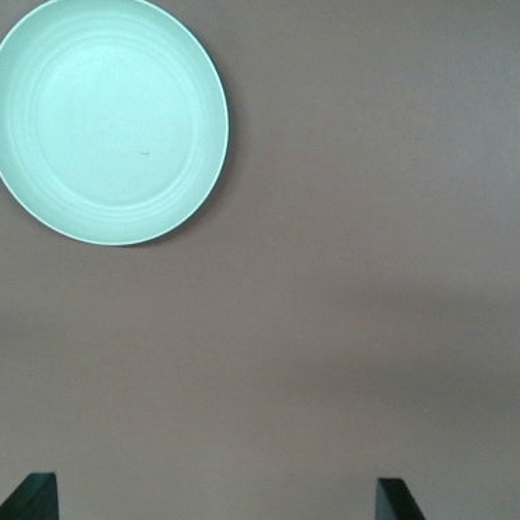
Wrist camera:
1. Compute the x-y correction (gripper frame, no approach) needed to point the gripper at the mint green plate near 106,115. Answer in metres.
left 0.130 and up 0.186
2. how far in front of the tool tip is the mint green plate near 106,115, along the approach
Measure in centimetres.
37.8
